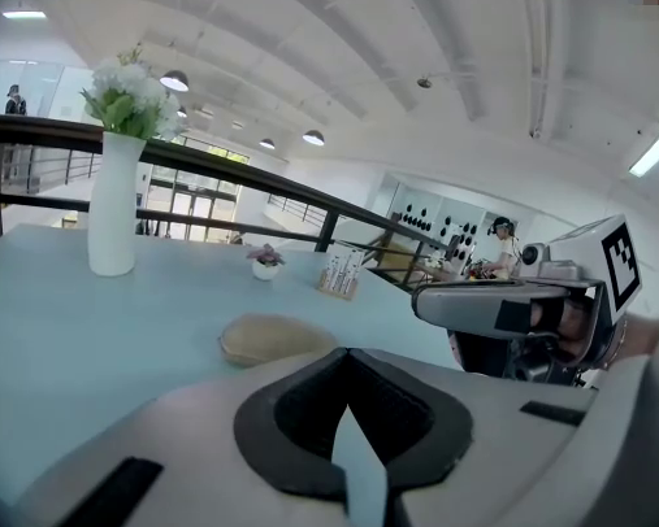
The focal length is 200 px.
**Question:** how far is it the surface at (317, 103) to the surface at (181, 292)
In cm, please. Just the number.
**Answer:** 526

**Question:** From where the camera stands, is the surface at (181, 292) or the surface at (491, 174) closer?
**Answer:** surface at (181, 292)

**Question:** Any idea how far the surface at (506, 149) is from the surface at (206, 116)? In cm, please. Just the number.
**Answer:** 713

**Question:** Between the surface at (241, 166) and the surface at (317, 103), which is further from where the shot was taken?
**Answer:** surface at (317, 103)

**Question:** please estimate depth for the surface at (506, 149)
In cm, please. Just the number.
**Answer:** 223

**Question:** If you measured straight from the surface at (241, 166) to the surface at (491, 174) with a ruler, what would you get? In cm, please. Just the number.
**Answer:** 373

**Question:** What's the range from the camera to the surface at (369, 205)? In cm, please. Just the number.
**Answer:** 447

